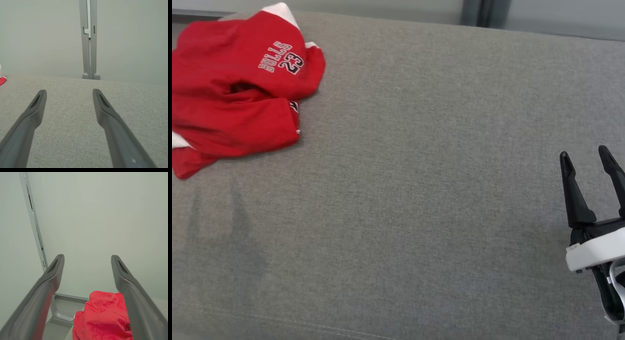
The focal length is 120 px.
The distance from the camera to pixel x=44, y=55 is 72.2 centimetres.
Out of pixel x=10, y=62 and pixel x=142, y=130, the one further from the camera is pixel x=10, y=62.
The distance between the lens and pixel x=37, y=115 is 7.8 centimetres.
